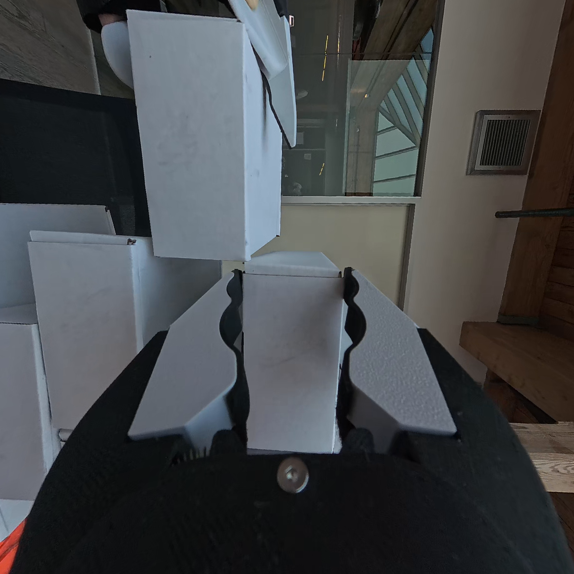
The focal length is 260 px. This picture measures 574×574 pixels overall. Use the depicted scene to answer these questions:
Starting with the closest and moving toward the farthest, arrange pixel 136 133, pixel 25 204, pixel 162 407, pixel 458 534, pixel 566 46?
pixel 458 534 → pixel 162 407 → pixel 25 204 → pixel 136 133 → pixel 566 46

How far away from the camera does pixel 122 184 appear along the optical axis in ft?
2.686

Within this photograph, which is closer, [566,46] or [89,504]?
[89,504]

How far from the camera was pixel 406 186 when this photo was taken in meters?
2.026

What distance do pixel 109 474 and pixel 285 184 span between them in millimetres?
2208

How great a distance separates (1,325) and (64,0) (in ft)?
8.983

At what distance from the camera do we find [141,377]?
0.076 m

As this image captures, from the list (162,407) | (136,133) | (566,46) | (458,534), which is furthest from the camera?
(566,46)

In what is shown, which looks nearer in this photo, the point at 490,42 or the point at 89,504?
the point at 89,504

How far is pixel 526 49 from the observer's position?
66.87 inches

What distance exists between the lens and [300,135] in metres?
2.009

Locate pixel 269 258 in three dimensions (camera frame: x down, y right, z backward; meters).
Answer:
(-0.017, -0.010, -0.159)

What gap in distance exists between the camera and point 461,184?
1928 mm

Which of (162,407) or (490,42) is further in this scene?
(490,42)

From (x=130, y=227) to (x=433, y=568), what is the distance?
0.985 m

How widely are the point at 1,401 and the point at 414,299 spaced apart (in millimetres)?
2367

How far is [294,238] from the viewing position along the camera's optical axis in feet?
7.191

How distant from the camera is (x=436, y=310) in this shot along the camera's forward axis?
216.8 cm

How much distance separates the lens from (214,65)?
0.121 m

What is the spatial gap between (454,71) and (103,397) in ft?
8.400

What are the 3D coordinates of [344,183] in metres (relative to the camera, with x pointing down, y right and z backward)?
(-0.811, 0.459, -2.059)

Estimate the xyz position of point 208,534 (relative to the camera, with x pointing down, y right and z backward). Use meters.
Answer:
(0.041, -0.013, -0.043)

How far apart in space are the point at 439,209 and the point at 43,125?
87.28 inches
